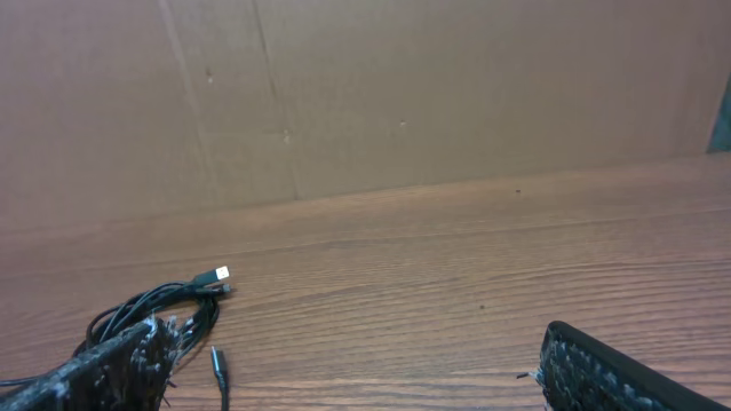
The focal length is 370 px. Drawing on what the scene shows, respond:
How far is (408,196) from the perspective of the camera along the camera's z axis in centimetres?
60.7

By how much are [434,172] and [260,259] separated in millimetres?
317

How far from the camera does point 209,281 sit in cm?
42.3

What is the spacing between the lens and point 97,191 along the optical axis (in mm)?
676

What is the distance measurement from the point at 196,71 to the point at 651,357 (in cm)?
65.6

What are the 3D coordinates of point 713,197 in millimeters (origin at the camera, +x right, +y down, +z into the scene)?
(450, -10, 478)

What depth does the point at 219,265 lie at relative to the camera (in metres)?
0.502

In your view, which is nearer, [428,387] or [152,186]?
[428,387]

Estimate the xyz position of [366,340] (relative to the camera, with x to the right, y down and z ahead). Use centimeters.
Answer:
(0.1, 12.5, 34.4)

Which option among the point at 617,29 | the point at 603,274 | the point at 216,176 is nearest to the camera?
the point at 603,274

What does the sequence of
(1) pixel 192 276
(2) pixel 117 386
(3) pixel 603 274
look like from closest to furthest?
1. (2) pixel 117 386
2. (3) pixel 603 274
3. (1) pixel 192 276

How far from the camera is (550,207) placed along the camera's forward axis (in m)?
0.512

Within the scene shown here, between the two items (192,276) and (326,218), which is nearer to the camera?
(192,276)

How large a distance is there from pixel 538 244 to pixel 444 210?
146mm

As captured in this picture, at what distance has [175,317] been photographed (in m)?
0.410

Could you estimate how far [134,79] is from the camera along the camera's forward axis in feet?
1.925

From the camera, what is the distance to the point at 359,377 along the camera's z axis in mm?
309

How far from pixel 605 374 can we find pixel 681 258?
418 millimetres

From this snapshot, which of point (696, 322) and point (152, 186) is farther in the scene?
point (152, 186)

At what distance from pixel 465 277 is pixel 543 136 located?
0.324 meters

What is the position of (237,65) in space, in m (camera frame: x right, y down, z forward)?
(-0.199, -0.217, 0.571)

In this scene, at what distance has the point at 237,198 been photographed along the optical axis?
0.669 meters

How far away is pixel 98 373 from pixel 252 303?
0.366 m
